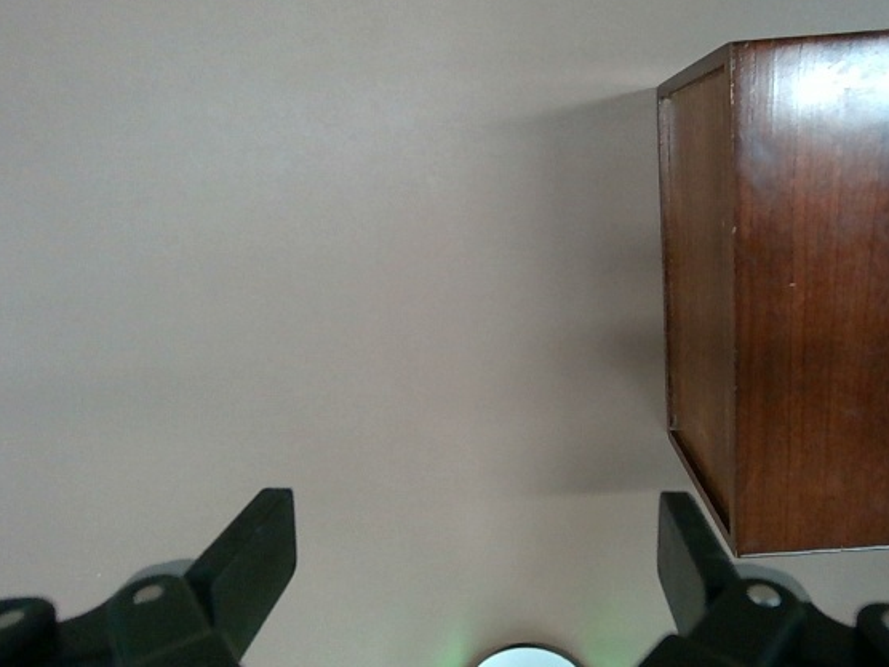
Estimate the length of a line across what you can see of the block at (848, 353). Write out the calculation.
True size: about 33.6 cm
Endpoints: (838, 36), (855, 546)
Apparent size = sqrt((855 - 838)^2 + (546 - 36)^2) = 510 px
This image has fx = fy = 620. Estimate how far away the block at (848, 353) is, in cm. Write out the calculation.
Depth = focal length * true size / apparent size = 620 * 33.6 / 510 = 40.8 cm
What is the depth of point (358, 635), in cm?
68.6
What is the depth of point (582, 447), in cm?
64.0
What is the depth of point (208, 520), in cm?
66.3
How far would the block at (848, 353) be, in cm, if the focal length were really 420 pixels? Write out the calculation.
Depth = focal length * true size / apparent size = 420 * 33.6 / 510 = 27.7 cm
